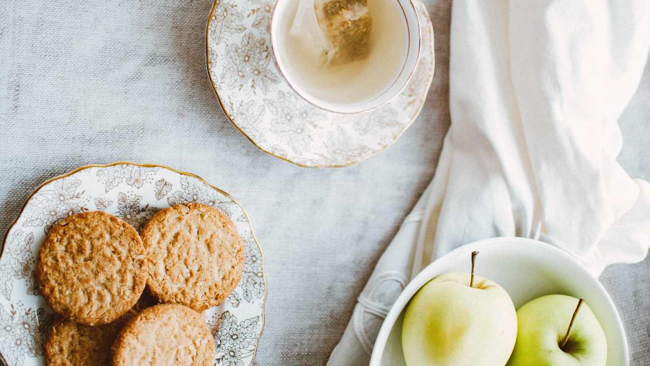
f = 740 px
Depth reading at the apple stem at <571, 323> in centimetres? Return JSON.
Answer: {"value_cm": 44.0}
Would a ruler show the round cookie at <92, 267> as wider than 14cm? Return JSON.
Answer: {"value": false}
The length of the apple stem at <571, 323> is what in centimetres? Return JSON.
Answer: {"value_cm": 3.2}
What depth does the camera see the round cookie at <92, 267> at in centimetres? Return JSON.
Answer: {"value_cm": 43.9}
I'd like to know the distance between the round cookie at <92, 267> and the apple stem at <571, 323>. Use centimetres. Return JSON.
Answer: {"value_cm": 28.6}
